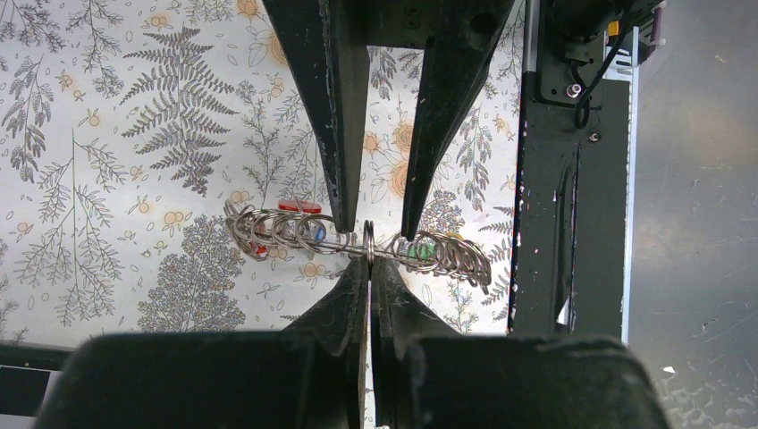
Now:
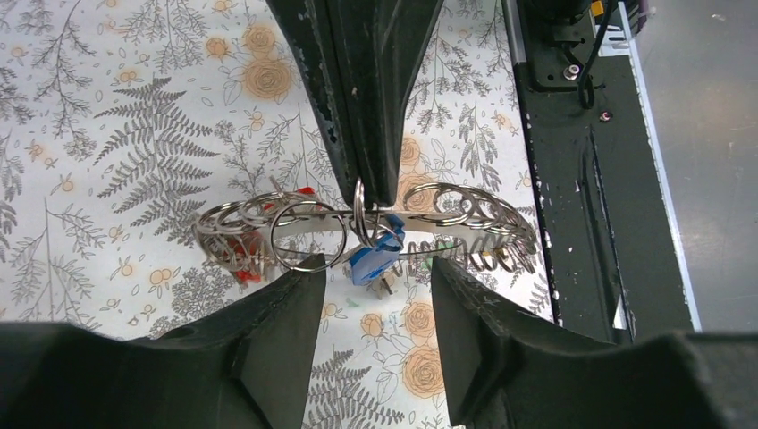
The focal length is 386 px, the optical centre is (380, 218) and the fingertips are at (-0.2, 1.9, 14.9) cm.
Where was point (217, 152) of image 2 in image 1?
[237, 111]
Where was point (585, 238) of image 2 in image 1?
[550, 243]
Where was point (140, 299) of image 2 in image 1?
[154, 235]
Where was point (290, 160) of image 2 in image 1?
[303, 130]
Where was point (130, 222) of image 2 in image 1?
[150, 164]
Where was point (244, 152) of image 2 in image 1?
[262, 115]
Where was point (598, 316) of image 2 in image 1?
[546, 311]
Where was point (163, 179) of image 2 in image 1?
[183, 128]
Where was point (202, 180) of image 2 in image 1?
[220, 135]
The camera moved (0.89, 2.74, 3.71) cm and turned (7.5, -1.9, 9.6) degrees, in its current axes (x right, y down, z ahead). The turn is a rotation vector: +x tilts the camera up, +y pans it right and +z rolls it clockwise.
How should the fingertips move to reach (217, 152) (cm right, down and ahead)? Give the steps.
In image 1: (237, 111)
Lens distortion: small
Without the rotation = (237, 111) rotated by (-7.5, 1.9, -9.6) degrees = (243, 188)
Parallax in y = 188 − 152 = 36 px
Pixels from centre = 188 − 218 = -30 px
Depth = (focal length × move down − pixels from centre × move ahead) ÷ parallax = (386 × 2.74 − (-30) × 3.71) ÷ 36 = (1057.64 − (-111.3)) ÷ 36 = 1168.94 ÷ 36 = 32.5 cm
Right of the camera ≈ -13.9 cm
Down from the camera ≈ -5.6 cm
From the fingertips = (right, down, depth) − fingertips = (-13.9, -5.6, 32.5) − (-0.2, 1.9, 14.9) = (-13.7, -7.5, 17.6) cm
Between the fingers? no
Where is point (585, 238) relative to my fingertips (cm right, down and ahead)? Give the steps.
In image 1: (550, 243)
Lens distortion: small
Without the rotation = (550, 243) rotated by (-7.5, 1.9, -9.6) degrees = (574, 264)
Parallax in y = 264 − 238 = 26 px
Pixels from centre = 264 − 218 = 46 px
Depth = (focal length × move down − pixels from centre × move ahead) ÷ parallax = (386 × 2.74 − 46 × 3.71) ÷ 26 = (1057.64 − 170.66) ÷ 26 = 886.98 ÷ 26 = 34.1 cm
Right of the camera ≈ 18.2 cm
Down from the camera ≈ 1.7 cm
From the fingertips = (right, down, depth) − fingertips = (18.2, 1.7, 34.1) − (-0.2, 1.9, 14.9) = (18.4, -0.2, 19.2) cm
Between the fingers? no
